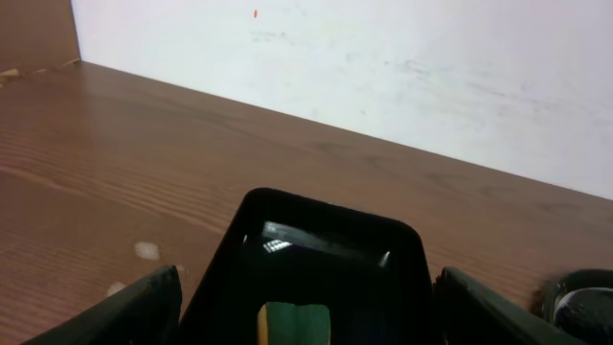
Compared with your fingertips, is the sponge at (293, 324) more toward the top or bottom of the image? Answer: The sponge at (293, 324) is nearer the bottom of the image than the fingertips.
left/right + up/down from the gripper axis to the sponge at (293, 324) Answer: You'd move 1.0 cm left and 13.1 cm down.
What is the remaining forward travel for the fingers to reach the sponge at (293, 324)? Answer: Roughly 8.7 cm ahead of the tips.
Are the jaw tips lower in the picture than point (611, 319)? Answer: No.
